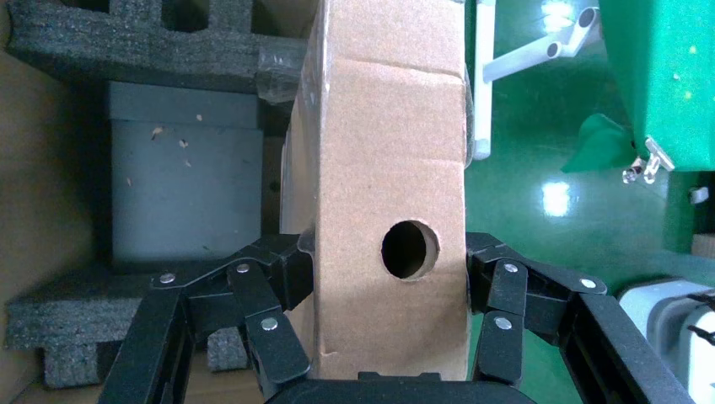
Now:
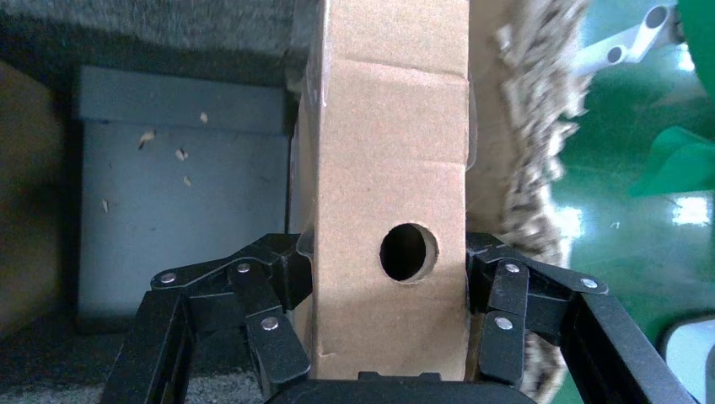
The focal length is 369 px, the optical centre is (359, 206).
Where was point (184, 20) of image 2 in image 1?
[184, 54]
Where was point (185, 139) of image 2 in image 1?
[185, 132]
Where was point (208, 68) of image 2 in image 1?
[201, 83]
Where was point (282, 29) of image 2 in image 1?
[251, 59]
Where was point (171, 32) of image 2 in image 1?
[175, 62]
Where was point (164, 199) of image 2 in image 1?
[172, 176]
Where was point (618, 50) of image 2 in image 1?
[555, 46]
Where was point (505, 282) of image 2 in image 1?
on the gripper
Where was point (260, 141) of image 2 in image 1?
[242, 133]
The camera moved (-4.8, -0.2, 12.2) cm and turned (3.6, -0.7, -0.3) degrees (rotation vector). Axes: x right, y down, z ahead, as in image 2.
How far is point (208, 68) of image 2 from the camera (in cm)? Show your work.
Same point in image 1: (201, 83)
Lens distortion: small
Without the rotation = (201, 83) rotated by (-3.6, 0.7, 0.3) degrees = (210, 108)
Shift in y = 108 - 68 = 40 px
Pixels from centre = 108 - 206 = -98 px
Depth = (focal length * move down - pixels from centre * move ahead) / shift = (369 * (-0.2) - (-98) * 12.2) / 40 = (-73.8 - (-1195.6)) / 40 = 1121.8 / 40 = 28.0 cm
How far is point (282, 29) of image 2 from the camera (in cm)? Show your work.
Same point in image 1: (251, 59)
Lens distortion: small
Without the rotation = (251, 59) rotated by (-3.6, 0.7, 0.3) degrees = (259, 85)
Shift in y = 85 - 29 = 56 px
Pixels from centre = 85 - 206 = -121 px
Depth = (focal length * move down - pixels from centre * move ahead) / shift = (369 * (-0.2) - (-121) * 12.2) / 56 = (-73.8 - (-1476.2)) / 56 = 1402.4 / 56 = 25.0 cm
